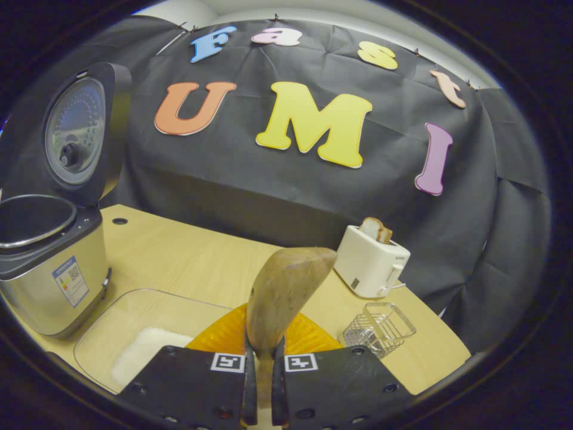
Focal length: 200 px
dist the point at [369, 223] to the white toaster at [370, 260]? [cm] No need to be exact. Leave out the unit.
15

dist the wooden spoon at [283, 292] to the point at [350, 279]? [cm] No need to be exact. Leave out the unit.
47

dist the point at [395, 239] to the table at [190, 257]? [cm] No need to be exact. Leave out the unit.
67

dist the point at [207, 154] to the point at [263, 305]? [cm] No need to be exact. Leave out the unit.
66

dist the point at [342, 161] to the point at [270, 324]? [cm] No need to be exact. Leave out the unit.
61

